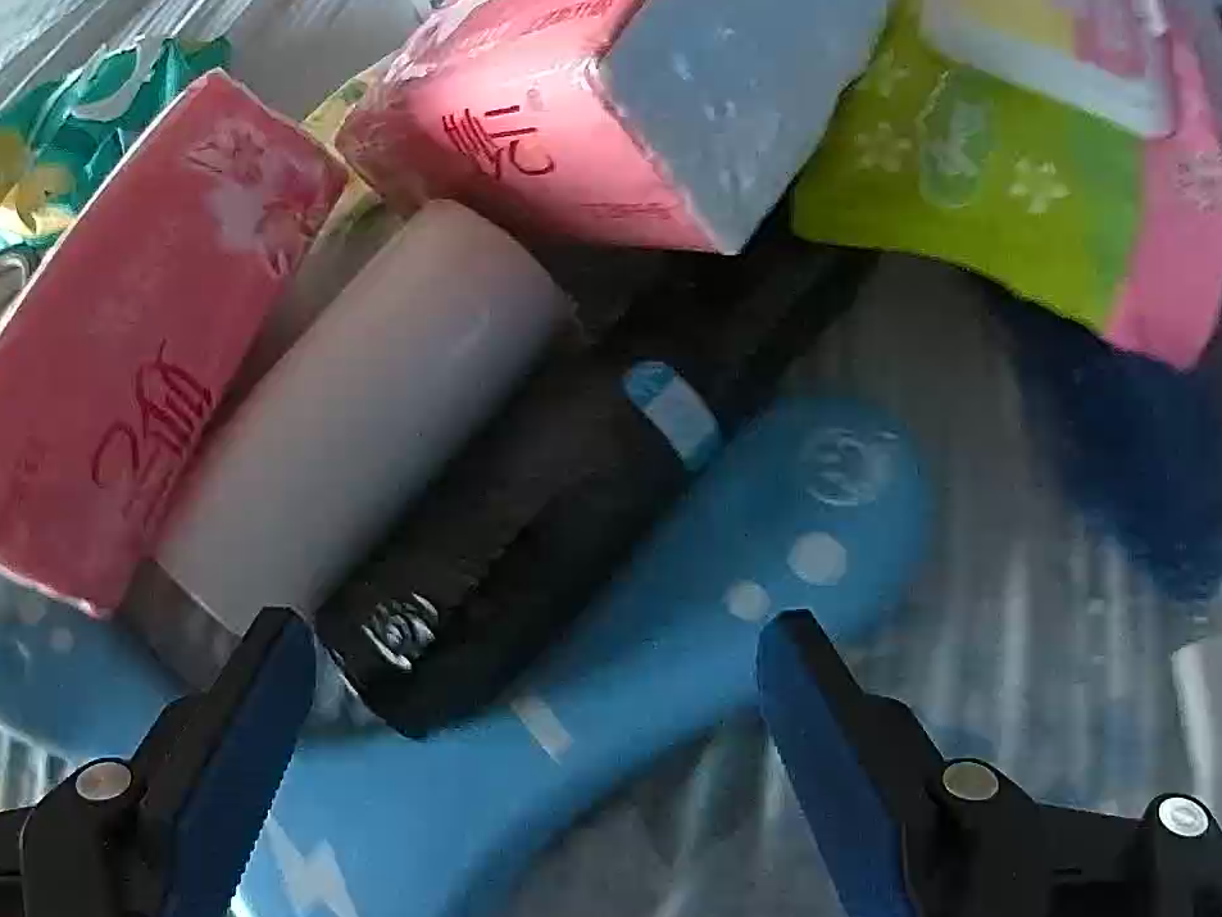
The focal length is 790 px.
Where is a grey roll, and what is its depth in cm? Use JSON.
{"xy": [372, 422], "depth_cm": 13.8}
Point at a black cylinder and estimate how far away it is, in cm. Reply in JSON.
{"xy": [539, 525], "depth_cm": 13.8}
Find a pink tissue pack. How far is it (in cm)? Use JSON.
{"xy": [128, 409], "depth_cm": 12.3}
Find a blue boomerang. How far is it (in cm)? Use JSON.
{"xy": [552, 768], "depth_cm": 13.6}
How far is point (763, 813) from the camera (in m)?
0.13
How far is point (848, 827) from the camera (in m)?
0.07
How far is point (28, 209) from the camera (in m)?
0.24
